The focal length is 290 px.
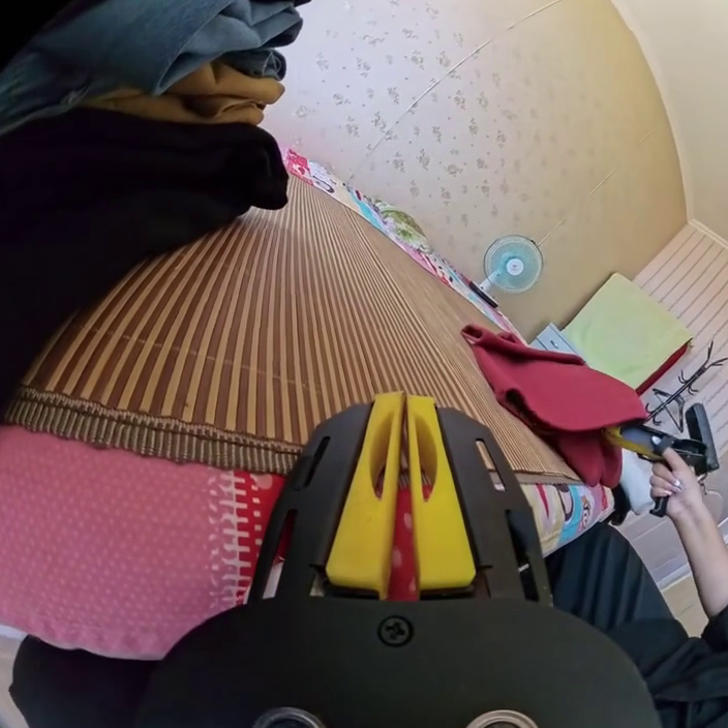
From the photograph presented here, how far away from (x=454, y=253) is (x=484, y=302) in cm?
46.0

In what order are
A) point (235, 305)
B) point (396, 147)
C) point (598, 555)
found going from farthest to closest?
point (396, 147)
point (598, 555)
point (235, 305)

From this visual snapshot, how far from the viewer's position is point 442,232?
179.8cm

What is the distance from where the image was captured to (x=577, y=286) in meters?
2.27

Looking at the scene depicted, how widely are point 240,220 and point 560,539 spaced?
0.60 metres

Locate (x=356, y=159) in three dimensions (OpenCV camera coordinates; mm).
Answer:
(-77, -1128, 1420)

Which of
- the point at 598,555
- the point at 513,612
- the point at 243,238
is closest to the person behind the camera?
the point at 513,612

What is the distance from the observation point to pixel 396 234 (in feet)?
4.31

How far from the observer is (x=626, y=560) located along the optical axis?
33.8cm

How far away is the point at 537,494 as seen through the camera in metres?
0.27

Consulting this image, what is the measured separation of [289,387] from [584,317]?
3161 mm

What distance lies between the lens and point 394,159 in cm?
144.7

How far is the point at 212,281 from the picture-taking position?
195mm

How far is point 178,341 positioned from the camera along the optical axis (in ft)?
0.47

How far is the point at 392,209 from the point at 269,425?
161.8 centimetres

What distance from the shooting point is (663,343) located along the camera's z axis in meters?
1.67

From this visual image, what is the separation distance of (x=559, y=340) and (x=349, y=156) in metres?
2.35

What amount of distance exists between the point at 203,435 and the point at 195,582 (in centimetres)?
5.9

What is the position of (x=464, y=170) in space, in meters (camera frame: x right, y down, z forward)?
(0.567, -1.212, 1.523)

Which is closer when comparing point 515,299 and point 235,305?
point 235,305

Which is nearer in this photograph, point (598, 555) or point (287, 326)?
point (287, 326)

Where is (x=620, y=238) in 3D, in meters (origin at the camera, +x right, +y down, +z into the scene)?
(2.321, -1.290, 1.926)

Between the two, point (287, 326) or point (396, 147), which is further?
point (396, 147)
